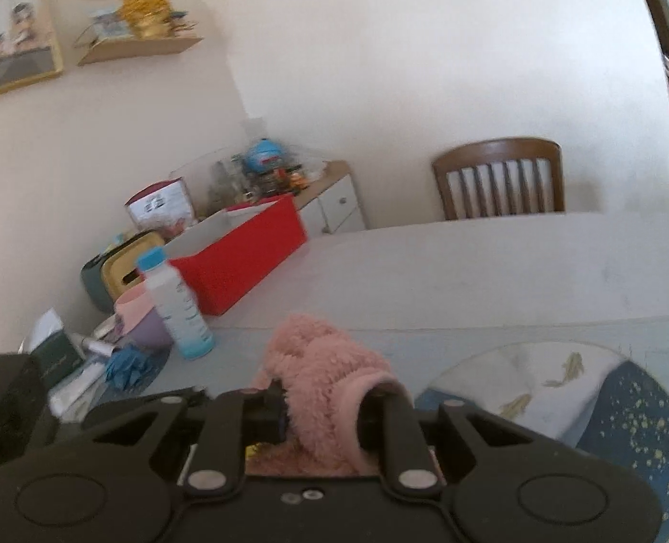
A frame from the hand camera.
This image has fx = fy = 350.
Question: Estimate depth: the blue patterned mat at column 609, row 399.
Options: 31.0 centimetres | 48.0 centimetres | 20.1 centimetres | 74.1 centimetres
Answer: 20.1 centimetres

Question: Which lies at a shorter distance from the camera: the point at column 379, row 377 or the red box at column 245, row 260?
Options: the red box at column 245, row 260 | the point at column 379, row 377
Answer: the point at column 379, row 377

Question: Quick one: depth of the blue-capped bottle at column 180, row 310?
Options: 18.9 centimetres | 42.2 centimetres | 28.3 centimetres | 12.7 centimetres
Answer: 42.2 centimetres

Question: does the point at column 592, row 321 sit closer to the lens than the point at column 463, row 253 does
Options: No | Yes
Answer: Yes

